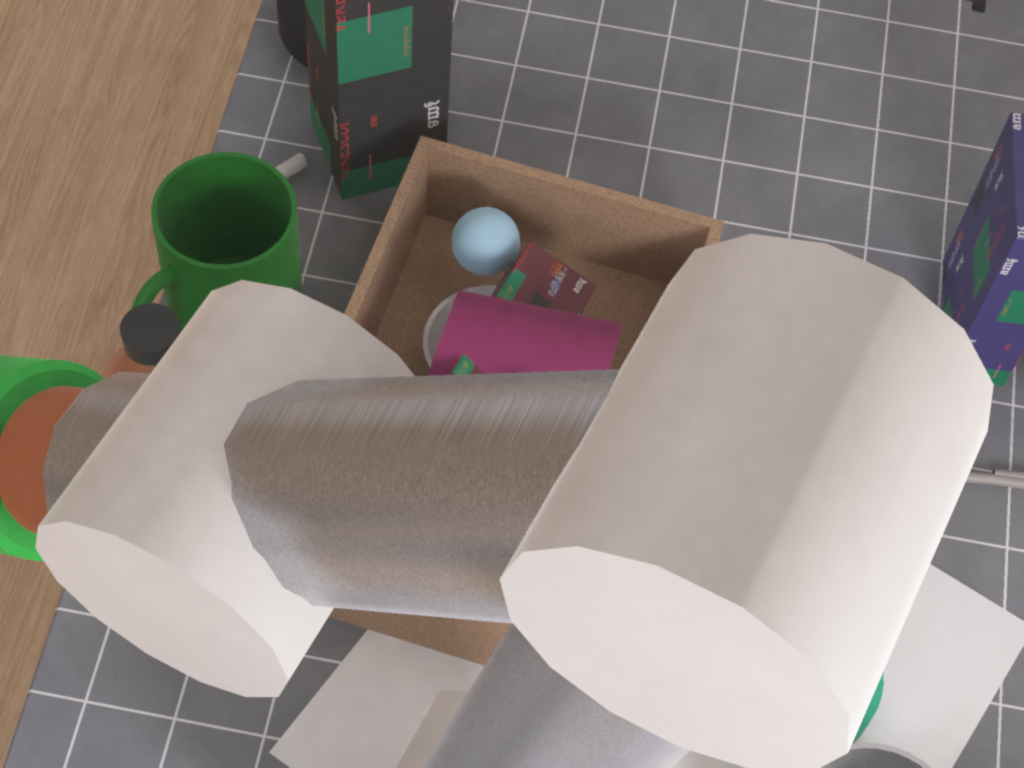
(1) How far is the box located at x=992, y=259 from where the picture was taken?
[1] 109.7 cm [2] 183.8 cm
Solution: 1
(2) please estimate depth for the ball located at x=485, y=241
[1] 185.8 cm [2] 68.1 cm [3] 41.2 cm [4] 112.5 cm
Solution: 4
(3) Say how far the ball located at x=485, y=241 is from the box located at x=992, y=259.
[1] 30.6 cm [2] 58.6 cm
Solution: 1
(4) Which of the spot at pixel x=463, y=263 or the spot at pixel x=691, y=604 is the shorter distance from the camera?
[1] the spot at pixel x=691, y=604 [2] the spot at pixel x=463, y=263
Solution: 1
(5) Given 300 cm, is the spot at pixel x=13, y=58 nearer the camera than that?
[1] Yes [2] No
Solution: 1
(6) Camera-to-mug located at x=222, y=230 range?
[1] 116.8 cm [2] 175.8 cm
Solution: 1
